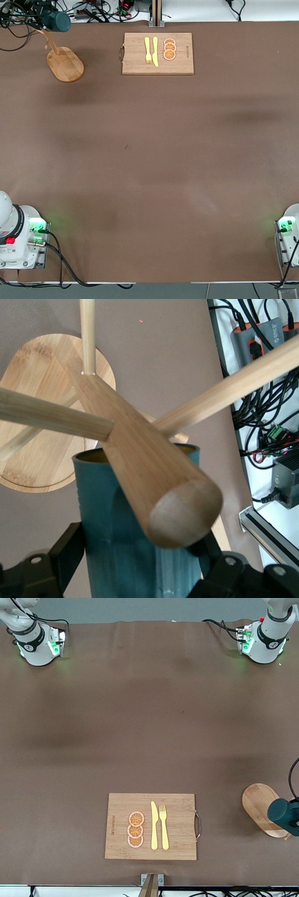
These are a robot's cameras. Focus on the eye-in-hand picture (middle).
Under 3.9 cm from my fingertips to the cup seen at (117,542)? no
